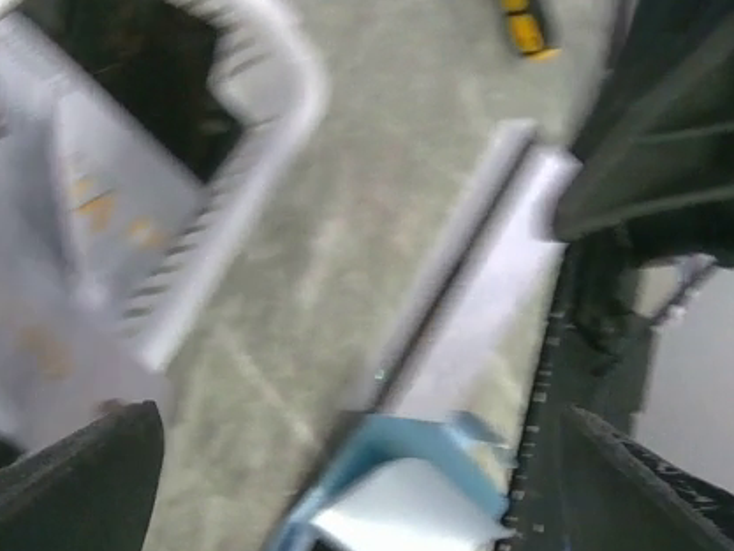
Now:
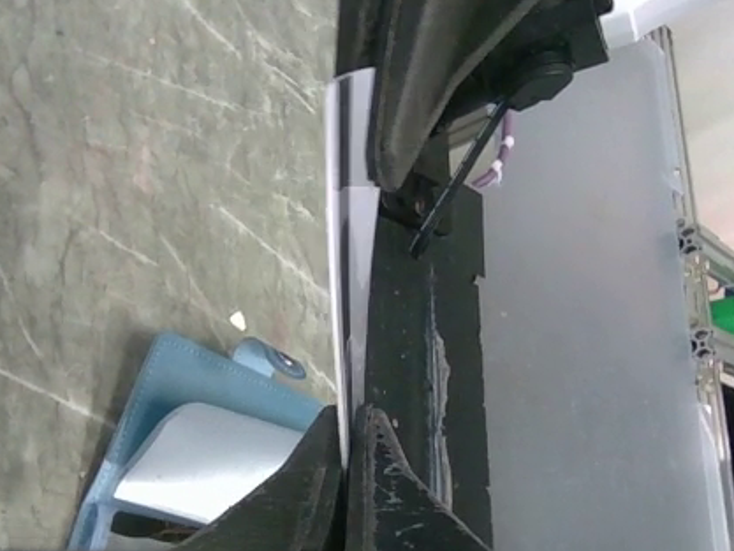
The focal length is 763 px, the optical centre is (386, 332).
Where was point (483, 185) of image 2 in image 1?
[660, 324]
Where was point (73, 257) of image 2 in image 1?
[334, 294]
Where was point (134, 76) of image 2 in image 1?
[418, 148]
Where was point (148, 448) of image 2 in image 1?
[362, 487]
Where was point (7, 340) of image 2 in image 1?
[269, 352]
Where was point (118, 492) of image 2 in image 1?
[320, 519]
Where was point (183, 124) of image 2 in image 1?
[441, 202]
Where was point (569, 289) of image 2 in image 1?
[708, 446]
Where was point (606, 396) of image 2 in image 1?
out of view
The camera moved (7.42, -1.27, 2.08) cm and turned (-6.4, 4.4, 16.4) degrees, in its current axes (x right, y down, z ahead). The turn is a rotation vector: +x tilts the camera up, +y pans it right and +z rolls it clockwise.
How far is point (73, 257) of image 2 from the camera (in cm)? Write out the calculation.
Same point in image 1: (334, 294)
Lens distortion: small
Without the rotation = (334, 294) rotated by (6.4, -4.4, -16.4) degrees = (253, 233)
Parallax in x = 253 - 73 = 180 px
Pixels from centre = 253 - 386 = -133 px
Depth = (focal length * move right - pixels from centre * move ahead) / parallax = (763 * 7.42 - (-133) * 2.08) / 180 = (5661.46 - (-276.64)) / 180 = 5938.1 / 180 = 33.0 cm
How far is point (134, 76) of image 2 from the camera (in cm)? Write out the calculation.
Same point in image 1: (418, 148)
Lens distortion: small
Without the rotation = (418, 148) rotated by (6.4, -4.4, -16.4) degrees = (293, 62)
Parallax in x = 293 - 134 = 159 px
Pixels from centre = 293 - 386 = -93 px
Depth = (focal length * move right - pixels from centre * move ahead) / parallax = (763 * 7.42 - (-93) * 2.08) / 159 = (5661.46 - (-193.44)) / 159 = 5854.9 / 159 = 36.8 cm
